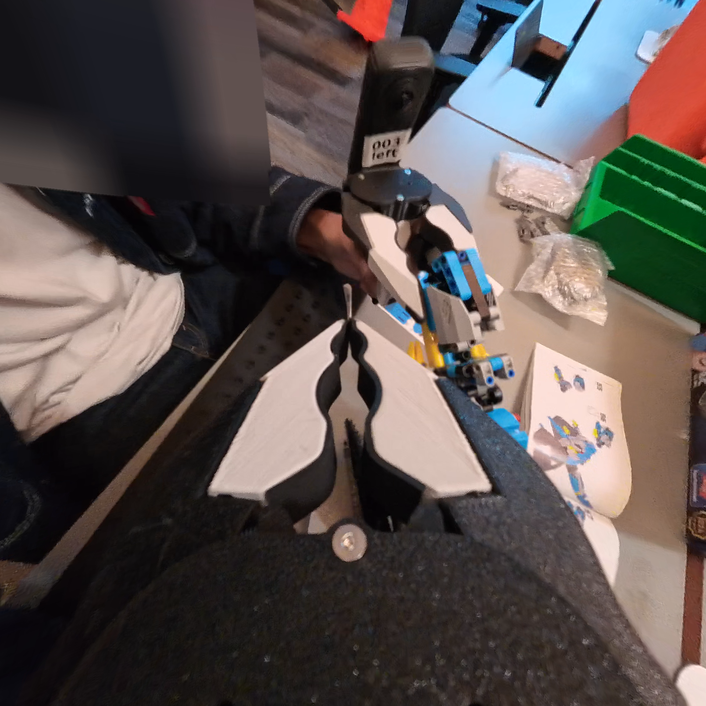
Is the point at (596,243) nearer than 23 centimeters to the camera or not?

No

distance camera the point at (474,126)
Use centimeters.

60.9 centimeters

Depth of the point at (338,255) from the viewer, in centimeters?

32.5 centimeters

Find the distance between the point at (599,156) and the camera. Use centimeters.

62.8 centimeters

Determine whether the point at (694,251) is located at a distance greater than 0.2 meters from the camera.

Yes

